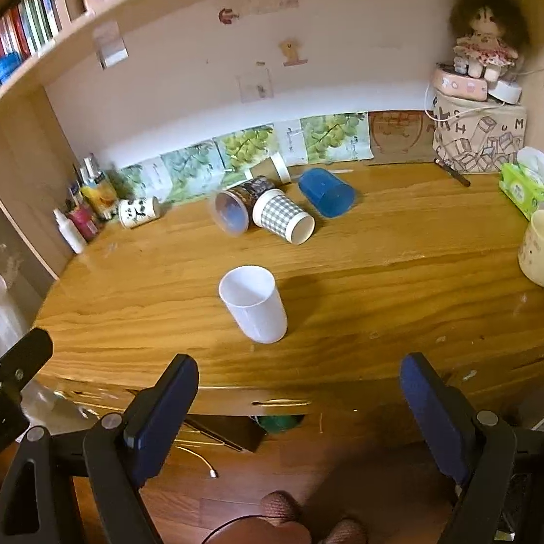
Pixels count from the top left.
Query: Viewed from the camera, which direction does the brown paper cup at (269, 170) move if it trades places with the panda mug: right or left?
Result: left
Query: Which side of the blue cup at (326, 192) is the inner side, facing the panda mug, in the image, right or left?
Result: left
